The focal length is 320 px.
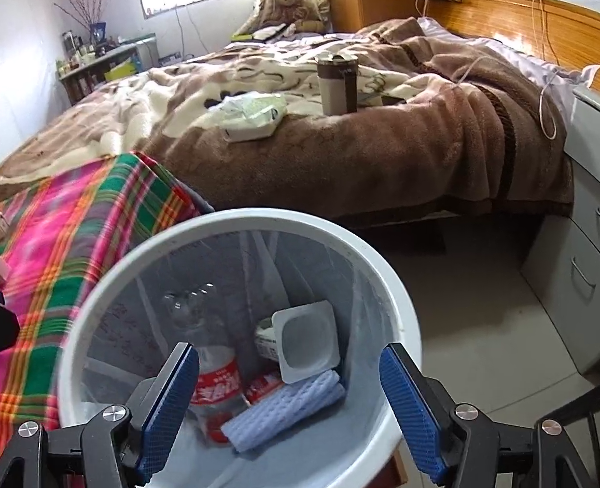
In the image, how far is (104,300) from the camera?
0.212 m

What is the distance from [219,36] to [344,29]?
0.991 m

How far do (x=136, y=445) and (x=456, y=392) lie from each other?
0.693 m

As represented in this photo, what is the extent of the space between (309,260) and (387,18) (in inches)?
75.34

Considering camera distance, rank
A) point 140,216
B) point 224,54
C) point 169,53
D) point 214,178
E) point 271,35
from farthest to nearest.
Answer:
point 169,53, point 271,35, point 224,54, point 214,178, point 140,216

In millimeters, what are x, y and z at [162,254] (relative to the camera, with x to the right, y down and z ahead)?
(-114, 8, 249)

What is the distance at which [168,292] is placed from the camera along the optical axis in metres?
0.260

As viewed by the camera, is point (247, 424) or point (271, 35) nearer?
point (247, 424)

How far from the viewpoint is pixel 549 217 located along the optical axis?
0.616 metres

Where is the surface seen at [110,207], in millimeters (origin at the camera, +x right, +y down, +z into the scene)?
(-218, -46, 323)

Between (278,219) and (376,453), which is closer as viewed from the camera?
(376,453)

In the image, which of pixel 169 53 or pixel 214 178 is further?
pixel 169 53

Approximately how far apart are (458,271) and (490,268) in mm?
110

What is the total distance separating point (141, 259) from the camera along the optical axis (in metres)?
0.239

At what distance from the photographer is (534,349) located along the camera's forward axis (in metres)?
0.606

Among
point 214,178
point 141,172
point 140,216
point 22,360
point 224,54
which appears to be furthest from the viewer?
point 224,54

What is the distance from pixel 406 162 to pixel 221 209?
329 mm

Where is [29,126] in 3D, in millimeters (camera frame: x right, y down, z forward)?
(-1716, -810, 1399)

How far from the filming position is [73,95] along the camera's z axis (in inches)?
72.14

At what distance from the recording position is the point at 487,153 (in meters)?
0.536

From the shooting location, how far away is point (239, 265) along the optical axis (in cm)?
28.0

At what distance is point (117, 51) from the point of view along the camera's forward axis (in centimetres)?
172.3

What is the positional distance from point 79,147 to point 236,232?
72.4 cm
